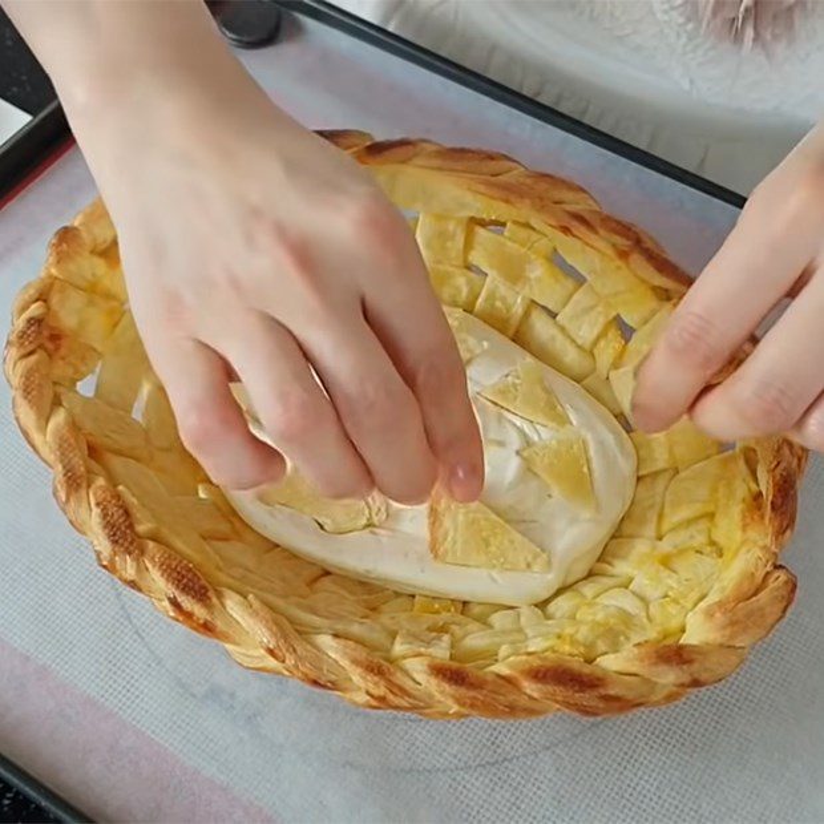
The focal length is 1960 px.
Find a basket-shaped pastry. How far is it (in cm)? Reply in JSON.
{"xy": [404, 637], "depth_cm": 66.5}
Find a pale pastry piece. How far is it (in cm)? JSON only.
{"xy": [324, 505], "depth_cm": 69.6}
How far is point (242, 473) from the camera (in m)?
0.594
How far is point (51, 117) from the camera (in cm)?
84.7
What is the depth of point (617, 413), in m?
0.734
